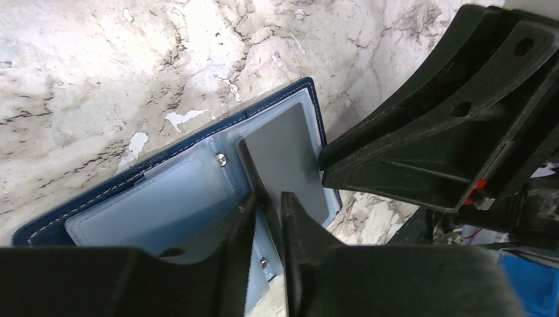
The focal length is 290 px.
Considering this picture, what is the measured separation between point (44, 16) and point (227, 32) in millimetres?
71

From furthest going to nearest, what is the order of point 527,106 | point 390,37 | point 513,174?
1. point 390,37
2. point 513,174
3. point 527,106

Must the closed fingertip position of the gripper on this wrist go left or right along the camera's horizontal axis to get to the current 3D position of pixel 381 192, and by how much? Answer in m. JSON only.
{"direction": "right", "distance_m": 0.067}

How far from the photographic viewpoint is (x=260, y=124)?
0.155 m

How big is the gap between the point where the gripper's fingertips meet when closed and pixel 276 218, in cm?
2.2

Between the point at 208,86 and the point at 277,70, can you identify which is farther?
the point at 277,70

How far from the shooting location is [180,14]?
12.5 cm

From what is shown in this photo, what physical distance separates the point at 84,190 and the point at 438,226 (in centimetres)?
38.1

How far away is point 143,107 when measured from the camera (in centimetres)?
11.9

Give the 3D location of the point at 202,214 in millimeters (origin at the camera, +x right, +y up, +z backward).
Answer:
(-39, -25, -139)

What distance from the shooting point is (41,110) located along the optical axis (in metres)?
0.097

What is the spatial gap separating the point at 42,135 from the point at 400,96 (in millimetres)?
173

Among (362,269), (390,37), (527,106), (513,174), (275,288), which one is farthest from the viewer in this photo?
(390,37)

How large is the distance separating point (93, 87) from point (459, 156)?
0.592ft

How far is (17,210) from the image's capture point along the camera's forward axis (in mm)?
96

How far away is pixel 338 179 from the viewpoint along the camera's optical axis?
16.9cm

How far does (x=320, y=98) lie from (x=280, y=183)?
0.222 feet

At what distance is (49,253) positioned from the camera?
3.3cm

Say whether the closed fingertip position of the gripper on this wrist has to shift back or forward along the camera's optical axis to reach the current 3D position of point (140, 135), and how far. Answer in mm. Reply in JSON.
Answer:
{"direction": "back", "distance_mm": 30}

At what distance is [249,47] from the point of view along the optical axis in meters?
0.151

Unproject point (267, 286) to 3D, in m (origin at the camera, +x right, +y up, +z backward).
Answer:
(-0.009, -0.077, -0.177)

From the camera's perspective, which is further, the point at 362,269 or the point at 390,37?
the point at 390,37

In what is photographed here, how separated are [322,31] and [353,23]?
37mm

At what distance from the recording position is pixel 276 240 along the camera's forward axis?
0.556 ft

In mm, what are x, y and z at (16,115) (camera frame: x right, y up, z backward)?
(-87, 15, -93)

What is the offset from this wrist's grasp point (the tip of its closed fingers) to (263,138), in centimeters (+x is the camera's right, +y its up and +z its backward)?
(-0.3, 3.1, -0.6)

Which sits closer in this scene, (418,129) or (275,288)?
(418,129)
